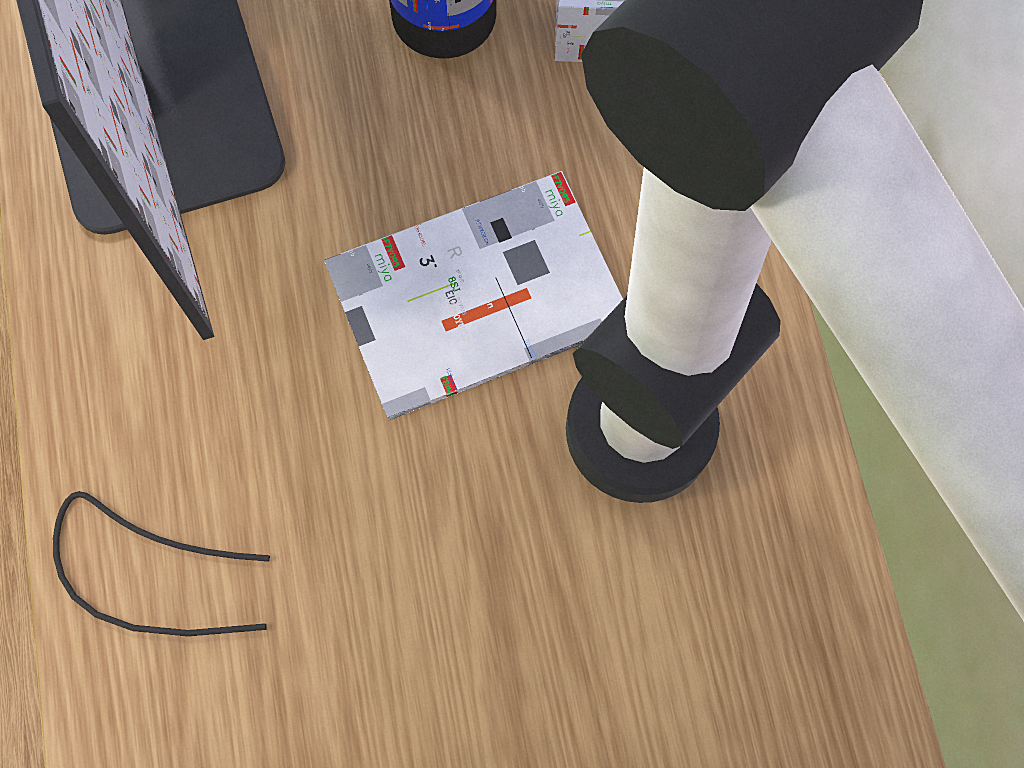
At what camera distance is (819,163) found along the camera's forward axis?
428 millimetres

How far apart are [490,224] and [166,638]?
39.2cm

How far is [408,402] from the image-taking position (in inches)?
35.93

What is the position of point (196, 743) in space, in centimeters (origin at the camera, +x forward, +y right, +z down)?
(84.7, -21.9, 24.9)

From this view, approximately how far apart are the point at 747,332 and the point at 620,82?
0.288 metres

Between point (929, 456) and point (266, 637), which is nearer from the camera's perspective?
point (929, 456)

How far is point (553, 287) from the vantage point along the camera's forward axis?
3.089 ft

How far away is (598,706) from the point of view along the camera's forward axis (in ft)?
2.814

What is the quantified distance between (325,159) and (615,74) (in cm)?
58.0

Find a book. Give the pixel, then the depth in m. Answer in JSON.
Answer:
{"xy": [474, 293], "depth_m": 0.939}

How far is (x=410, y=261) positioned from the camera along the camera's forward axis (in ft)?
3.105

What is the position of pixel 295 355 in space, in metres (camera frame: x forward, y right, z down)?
(0.932, -0.165, -0.022)

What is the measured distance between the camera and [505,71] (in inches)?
39.69

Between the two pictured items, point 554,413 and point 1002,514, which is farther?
point 554,413

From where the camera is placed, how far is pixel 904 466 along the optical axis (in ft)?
4.325

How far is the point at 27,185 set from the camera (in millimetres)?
972

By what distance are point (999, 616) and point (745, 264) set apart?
743 millimetres
